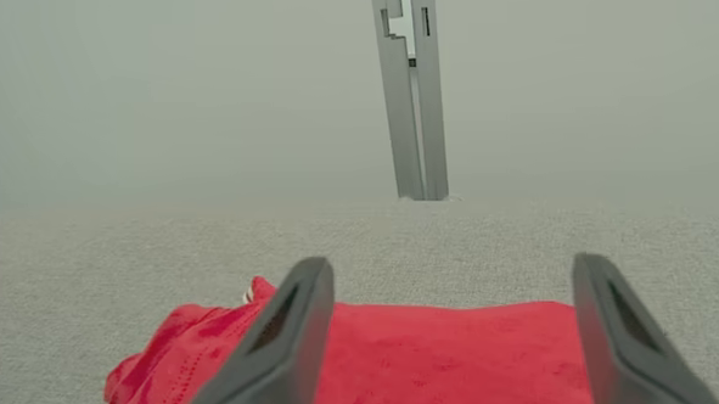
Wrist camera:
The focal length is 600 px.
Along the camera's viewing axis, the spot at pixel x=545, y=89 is 0.777 m out.
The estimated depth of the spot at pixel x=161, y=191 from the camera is 1.015 m.
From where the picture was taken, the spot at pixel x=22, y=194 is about 1.104 m away.
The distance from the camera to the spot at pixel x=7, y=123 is 1.052 m.
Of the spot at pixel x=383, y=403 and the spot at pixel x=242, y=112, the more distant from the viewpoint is the spot at pixel x=242, y=112.
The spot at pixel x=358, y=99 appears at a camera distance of 0.858 m.
